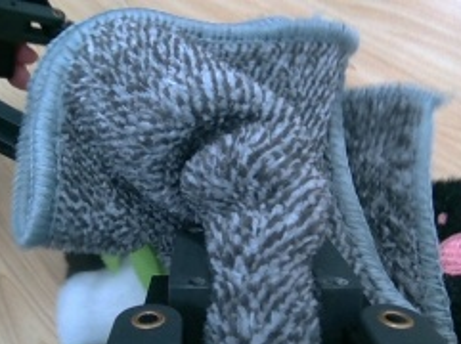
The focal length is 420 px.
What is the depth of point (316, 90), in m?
0.10
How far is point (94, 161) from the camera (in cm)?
9.5
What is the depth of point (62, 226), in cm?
9.8
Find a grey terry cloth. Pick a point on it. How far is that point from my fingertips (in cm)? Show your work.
Where the fingertips would meet: at (246, 253), depth ≈ 11.2 cm
Grey terry cloth: at (197, 127), depth ≈ 8.6 cm
Ahead = object depth - fingertip depth = 8.6 - 11.2 = -2.6 cm
Right of the fingertips ≈ -1.2 cm
Down from the fingertips ≈ -2.8 cm
Total distance = sqrt(ahead^2 + right^2 + down^2) = sqrt((-2.6)^2 + (-1.2)^2 + (-2.8)^2) = 4.0 cm
